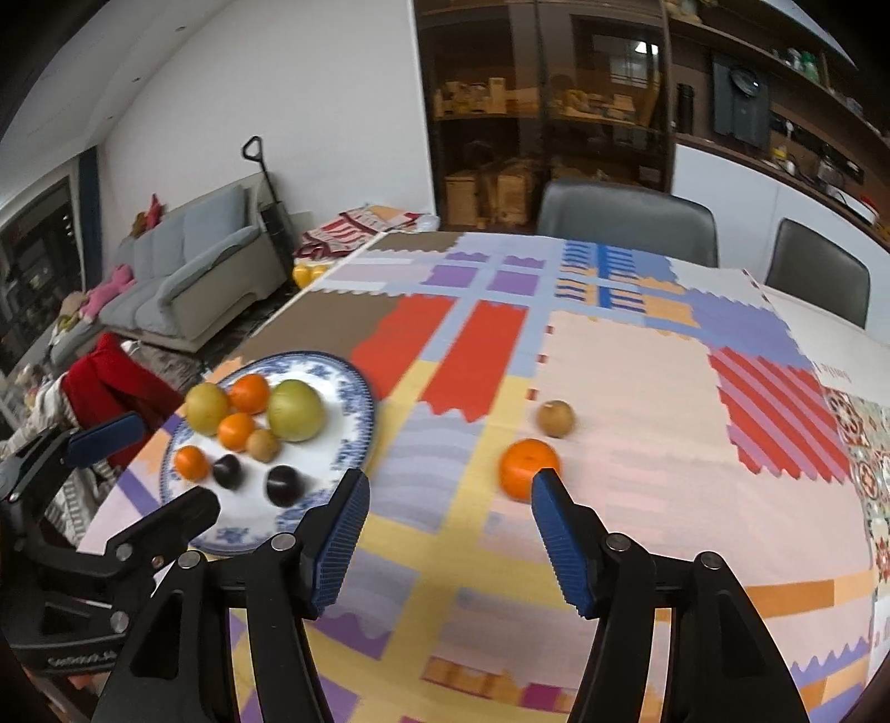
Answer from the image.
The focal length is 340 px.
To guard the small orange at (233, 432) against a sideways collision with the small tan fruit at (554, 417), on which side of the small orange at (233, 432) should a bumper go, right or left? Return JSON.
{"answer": "right"}
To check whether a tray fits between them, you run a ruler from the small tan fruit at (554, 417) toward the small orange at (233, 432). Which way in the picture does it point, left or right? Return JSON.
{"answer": "left"}
